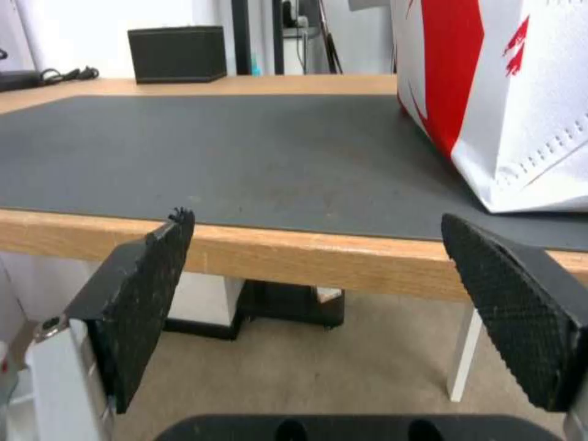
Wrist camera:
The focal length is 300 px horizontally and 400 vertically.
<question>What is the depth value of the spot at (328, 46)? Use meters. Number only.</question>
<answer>2.596</answer>
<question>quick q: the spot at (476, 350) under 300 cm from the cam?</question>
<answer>Yes.</answer>
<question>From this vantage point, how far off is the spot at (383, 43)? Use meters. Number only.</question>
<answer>2.762</answer>
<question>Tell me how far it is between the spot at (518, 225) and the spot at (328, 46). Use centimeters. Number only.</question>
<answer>264.8</answer>
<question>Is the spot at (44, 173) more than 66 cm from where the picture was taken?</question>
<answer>No.</answer>
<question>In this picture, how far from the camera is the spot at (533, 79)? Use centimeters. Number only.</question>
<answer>18.0</answer>
